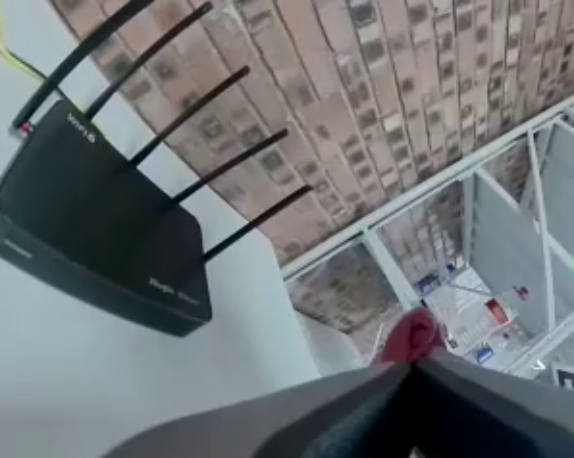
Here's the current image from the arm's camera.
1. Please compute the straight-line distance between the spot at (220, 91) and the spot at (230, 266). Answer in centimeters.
33.6 cm.
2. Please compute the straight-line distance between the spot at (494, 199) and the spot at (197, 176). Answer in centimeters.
91.0 cm.
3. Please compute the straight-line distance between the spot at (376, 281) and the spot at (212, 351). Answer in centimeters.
106.9 cm.
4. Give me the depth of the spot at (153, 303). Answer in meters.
0.312 m.
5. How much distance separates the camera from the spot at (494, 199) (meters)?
0.822 m.
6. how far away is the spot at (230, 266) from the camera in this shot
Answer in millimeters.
606 mm.
